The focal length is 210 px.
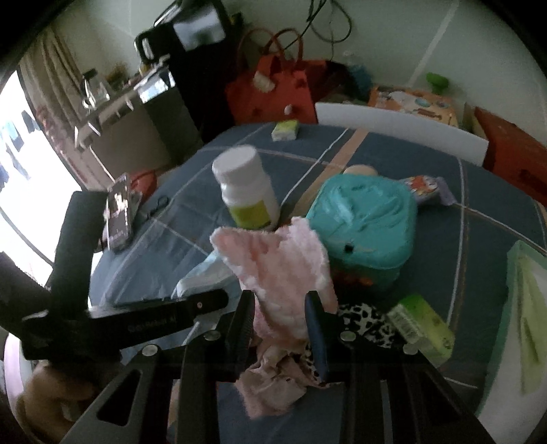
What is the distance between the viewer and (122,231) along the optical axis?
1.071 ft

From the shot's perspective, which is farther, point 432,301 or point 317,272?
point 432,301

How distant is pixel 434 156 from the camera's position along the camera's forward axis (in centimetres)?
27.2

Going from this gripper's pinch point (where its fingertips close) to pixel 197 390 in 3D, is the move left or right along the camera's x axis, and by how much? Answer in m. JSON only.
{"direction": "left", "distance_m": 0.024}

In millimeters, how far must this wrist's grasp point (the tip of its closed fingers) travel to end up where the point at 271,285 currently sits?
10

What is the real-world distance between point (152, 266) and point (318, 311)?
275 millimetres

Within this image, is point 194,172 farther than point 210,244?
Yes

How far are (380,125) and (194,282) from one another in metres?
0.444

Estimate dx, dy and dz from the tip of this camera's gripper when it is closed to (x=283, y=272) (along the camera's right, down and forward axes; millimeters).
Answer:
(4, -16, 8)

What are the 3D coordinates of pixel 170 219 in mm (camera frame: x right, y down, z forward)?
(-182, -38, 325)

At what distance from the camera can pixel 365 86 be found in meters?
0.483

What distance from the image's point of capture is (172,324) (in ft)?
0.336

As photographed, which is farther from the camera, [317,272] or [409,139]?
[409,139]

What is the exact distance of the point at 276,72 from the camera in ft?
1.366

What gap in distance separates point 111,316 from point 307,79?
0.524 meters

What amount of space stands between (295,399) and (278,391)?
0.017 m

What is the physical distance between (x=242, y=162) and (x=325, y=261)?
0.405ft

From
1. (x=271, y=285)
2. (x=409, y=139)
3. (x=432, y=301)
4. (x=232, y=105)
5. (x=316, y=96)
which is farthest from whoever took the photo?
(x=232, y=105)

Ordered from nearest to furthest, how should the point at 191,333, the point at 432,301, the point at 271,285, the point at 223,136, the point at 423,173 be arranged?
the point at 271,285
the point at 432,301
the point at 191,333
the point at 423,173
the point at 223,136

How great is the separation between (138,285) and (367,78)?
30.79 inches

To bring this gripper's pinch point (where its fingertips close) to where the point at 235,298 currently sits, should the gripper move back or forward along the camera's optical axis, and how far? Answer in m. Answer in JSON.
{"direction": "forward", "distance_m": 0.056}

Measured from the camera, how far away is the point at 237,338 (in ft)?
0.251

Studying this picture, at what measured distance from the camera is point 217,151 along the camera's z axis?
0.429 meters

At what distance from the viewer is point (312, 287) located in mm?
132

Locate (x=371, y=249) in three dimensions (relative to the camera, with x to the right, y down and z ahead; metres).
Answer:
(0.058, 0.005, 0.121)

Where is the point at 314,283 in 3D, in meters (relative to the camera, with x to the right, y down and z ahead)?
(0.024, 0.028, 0.133)

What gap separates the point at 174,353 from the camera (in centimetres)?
6.8
